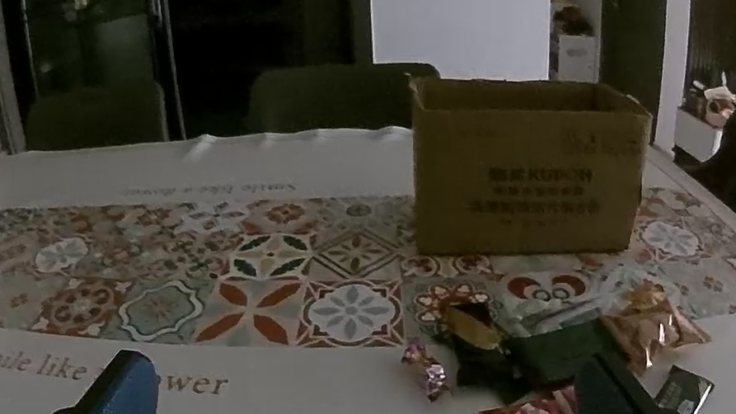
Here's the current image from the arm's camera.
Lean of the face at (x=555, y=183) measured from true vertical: 2°
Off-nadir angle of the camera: 64°
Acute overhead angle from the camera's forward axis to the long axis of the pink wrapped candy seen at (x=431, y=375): 19°
